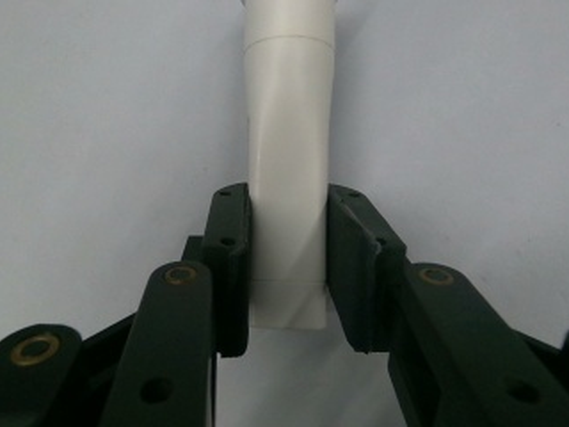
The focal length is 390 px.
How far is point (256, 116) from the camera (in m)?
0.093
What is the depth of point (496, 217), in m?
0.104
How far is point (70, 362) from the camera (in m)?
0.056
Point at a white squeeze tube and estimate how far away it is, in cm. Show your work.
Position in the image: (288, 36)
Opposite edges: (249, 164), (328, 164)
Span in pixels = 328 - 249 = 79 px
Real span ~ 1.9 cm
Distance = focal length * real span / span in pixels = 390 * 1.9 / 79 = 9.4 cm
